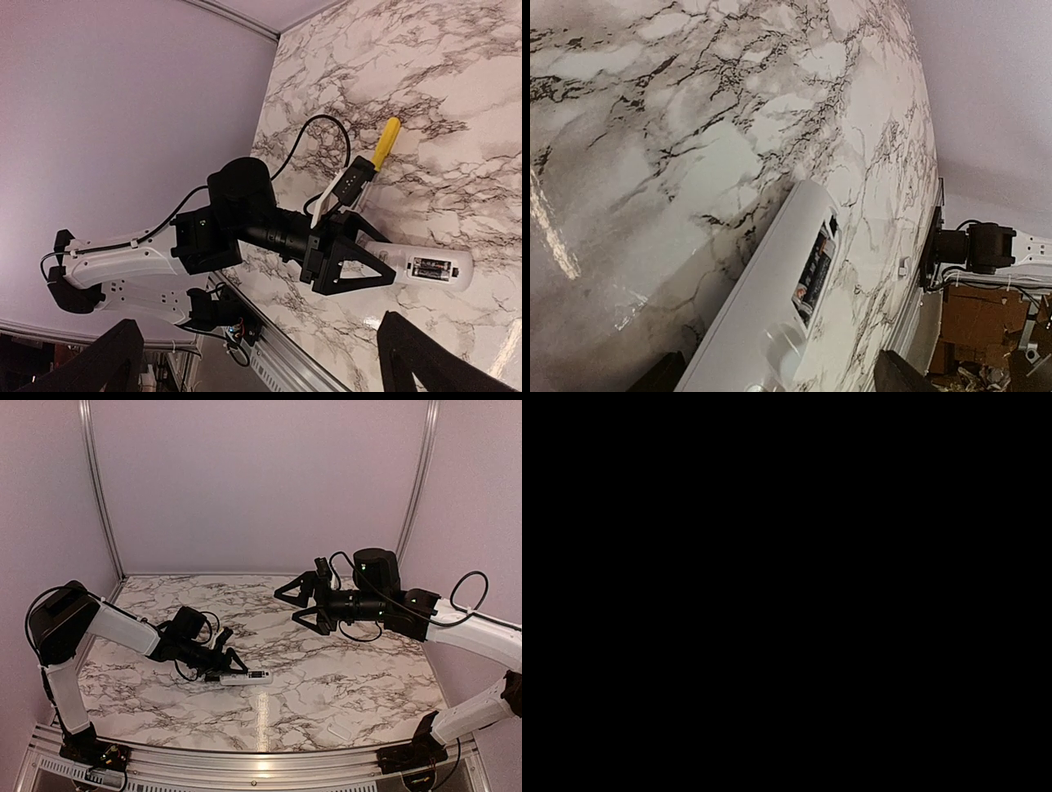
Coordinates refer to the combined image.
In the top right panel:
Up or down in image to aim the fingers at the remote control at (x=763, y=323) = up
offset to the batteries at (x=814, y=274), gripper frame (inches) = right by 0.5, up by 0.6, forward by 1.4
fingertip-to-remote control at (x=763, y=323) lateral offset (inches) = left by 0.2
camera depth of the remote control at (x=763, y=323) (inches) = 3.6
